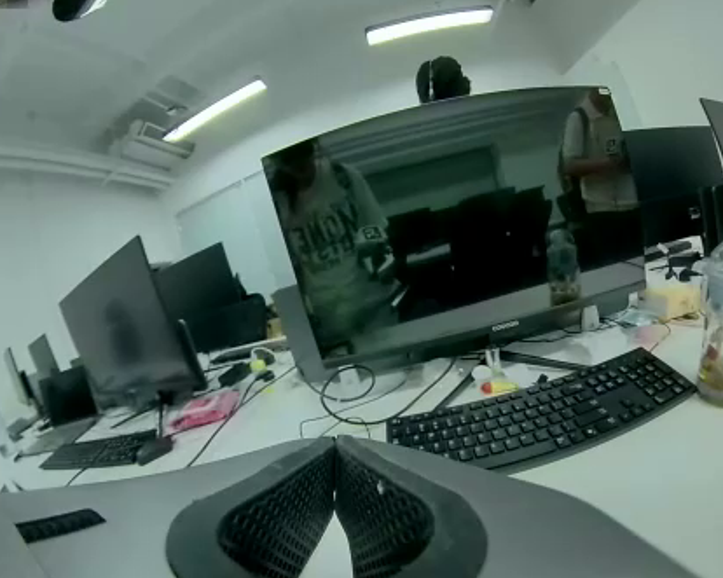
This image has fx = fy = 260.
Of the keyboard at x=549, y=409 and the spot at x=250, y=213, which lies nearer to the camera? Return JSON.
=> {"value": "keyboard at x=549, y=409"}
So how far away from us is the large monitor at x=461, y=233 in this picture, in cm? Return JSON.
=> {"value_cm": 37.6}
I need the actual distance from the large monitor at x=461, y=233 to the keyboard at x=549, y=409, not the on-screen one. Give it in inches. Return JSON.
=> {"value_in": 10.5}
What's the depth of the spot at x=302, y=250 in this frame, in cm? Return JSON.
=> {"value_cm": 39.7}
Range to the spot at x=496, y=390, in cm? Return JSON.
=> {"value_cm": 39.0}
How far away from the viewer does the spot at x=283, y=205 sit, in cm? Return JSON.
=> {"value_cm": 38.7}
